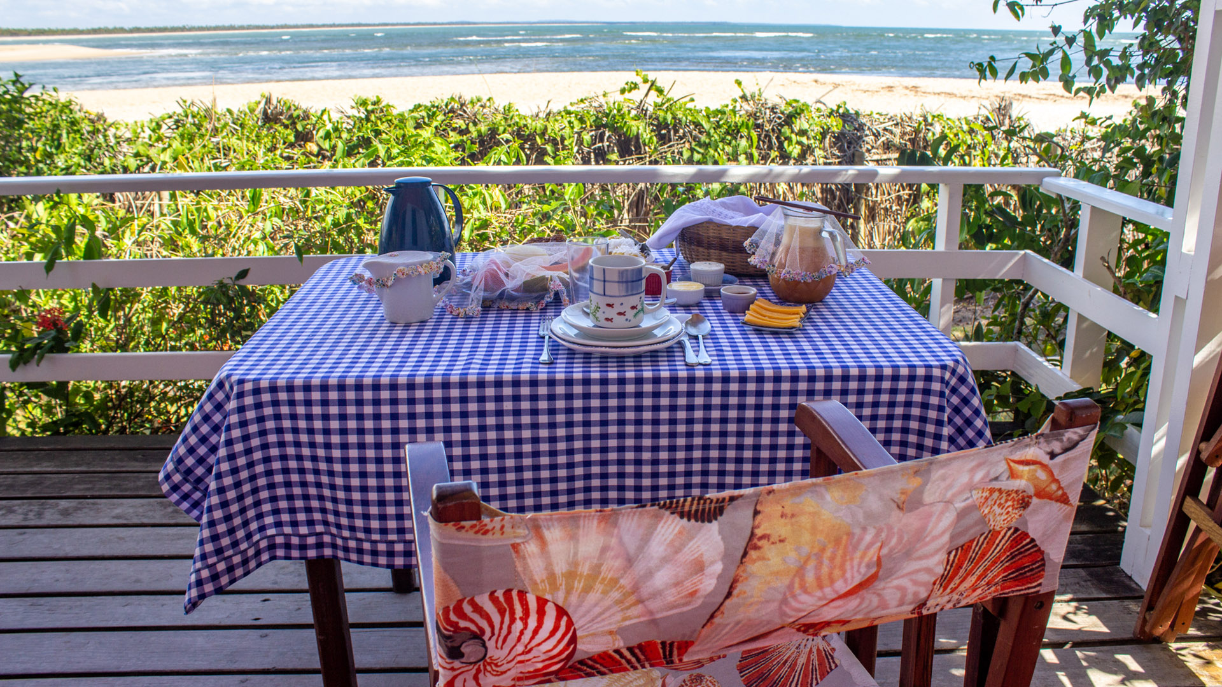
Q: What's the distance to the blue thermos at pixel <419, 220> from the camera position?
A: 210.8 centimeters
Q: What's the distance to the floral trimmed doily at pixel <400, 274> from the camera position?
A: 190.1 centimeters
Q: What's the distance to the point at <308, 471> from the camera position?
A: 177.1 centimeters
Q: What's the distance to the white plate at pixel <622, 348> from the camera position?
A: 179.9 centimeters
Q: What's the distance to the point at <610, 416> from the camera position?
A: 175.5 centimeters
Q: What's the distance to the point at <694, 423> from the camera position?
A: 176.1 centimeters
